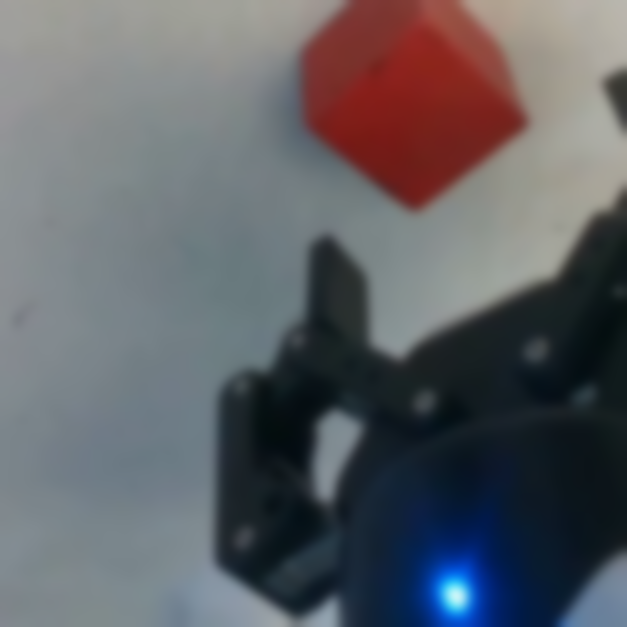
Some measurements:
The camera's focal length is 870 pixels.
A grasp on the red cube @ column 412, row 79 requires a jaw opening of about 7 centimetres.
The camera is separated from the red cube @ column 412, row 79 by 25 centimetres.
